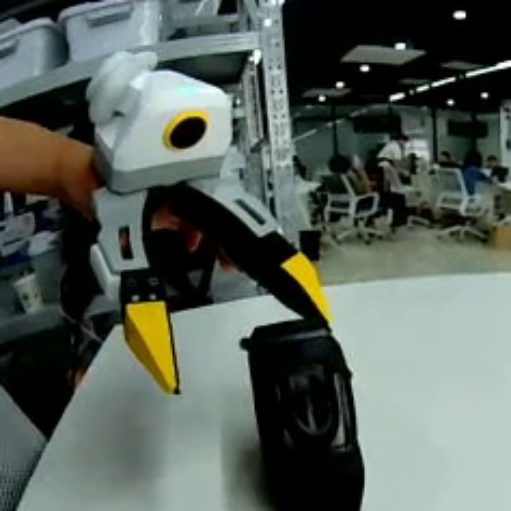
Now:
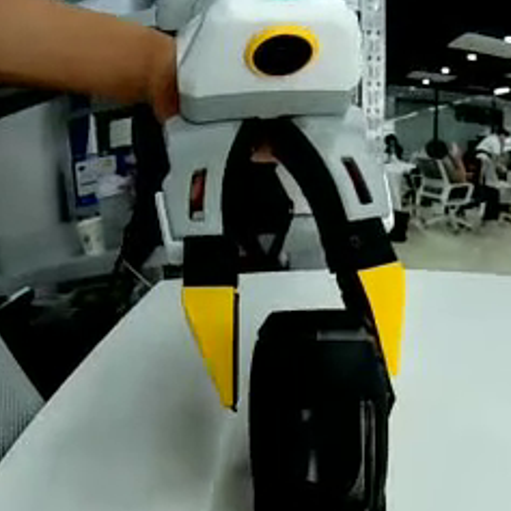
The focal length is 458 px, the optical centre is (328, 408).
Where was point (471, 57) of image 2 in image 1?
[364, 68]
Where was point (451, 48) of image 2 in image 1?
[345, 62]
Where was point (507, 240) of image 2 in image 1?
[419, 242]
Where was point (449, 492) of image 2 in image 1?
[402, 442]
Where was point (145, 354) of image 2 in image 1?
[127, 385]
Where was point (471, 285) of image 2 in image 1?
[390, 289]
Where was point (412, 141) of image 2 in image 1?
[314, 159]
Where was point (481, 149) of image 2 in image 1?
[383, 157]
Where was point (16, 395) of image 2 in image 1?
[22, 434]
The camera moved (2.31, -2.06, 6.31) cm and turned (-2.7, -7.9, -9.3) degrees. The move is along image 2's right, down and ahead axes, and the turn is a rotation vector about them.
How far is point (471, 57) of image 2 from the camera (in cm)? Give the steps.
Match in image 1: (364, 68)
Lens distortion: too large to triangulate
Depth by eye ≈ 368.9 cm
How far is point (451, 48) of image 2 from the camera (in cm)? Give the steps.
Match in image 1: (345, 62)
Lens distortion: too large to triangulate
Depth by eye ≈ 356.8 cm
